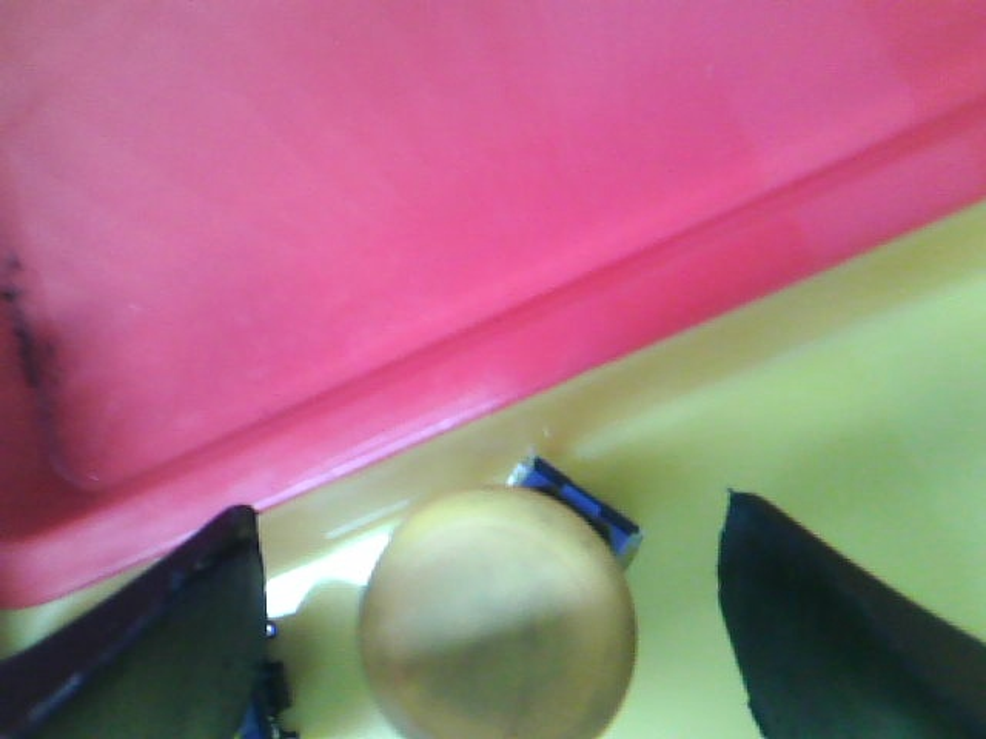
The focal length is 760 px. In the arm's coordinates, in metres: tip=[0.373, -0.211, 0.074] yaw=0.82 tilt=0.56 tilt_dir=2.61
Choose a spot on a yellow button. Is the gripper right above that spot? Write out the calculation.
Yellow button: at (498, 608)
Where the gripper would land: (507, 559)
Offset right in the picture ≈ 0.001 m
Offset up in the picture ≈ -0.005 m
Picture right, in the arm's axes = (cos(yaw), sin(yaw)) = (cos(0.82), sin(0.82)) = (0.682, 0.731)
Picture up, in the arm's axes = (-sin(yaw), cos(yaw)) = (-0.731, 0.682)
Move = offset right * picture right + offset up * picture up = 0.001 * (0.682, 0.731) + (-0.005) * (-0.731, 0.682) = (0.004, -0.003) m
New position = tip + move = (0.373, -0.211) + (0.004, -0.003) = (0.377, -0.214) m
Length of the move = sqrt(0.004^2 + (-0.003)^2) = 0.005 m
Lined up (within 0.02 m)? 0.005 < 0.02, so yes
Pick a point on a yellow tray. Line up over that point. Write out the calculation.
Yellow tray: at (801, 401)
Where the gripper would land: (507, 559)
Offset right in the picture ≈ 0.059 m
Offset up in the picture ≈ 0.029 m
Picture right, in the arm's axes = (cos(yaw), sin(yaw)) = (cos(0.82), sin(0.82)) = (0.682, 0.731)
Picture up, in the arm's axes = (-sin(yaw), cos(yaw)) = (-0.731, 0.682)
Move = offset right * picture right + offset up * picture up = 0.059 * (0.682, 0.731) + 0.029 * (-0.731, 0.682) = (0.019, 0.063) m
New position = tip + move = (0.373, -0.211) + (0.019, 0.063) = (0.392, -0.148) m
Length of the move = sqrt(0.019^2 + 0.063^2) = 0.066 m
Lined up before the move (within 0.02 m)? 0.066 >= 0.02, so no
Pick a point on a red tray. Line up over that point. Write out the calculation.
Red tray: at (385, 199)
Where the gripper would land: (507, 559)
Offset right in the picture ≈ -0.037 m
Offset up in the picture ≈ 0.085 m
Picture right, in the arm's axes = (cos(yaw), sin(yaw)) = (cos(0.82), sin(0.82)) = (0.682, 0.731)
Picture up, in the arm's axes = (-sin(yaw), cos(yaw)) = (-0.731, 0.682)
Move = offset right * picture right + offset up * picture up = -0.037 * (0.682, 0.731) + 0.085 * (-0.731, 0.682) = (-0.087, 0.031) m
New position = tip + move = (0.373, -0.211) + (-0.087, 0.031) = (0.286, -0.180) m
Length of the move = sqrt((-0.087)^2 + 0.031^2) = 0.092 m
Lined up before the move (within 0.02 m)? 0.092 >= 0.02, so no
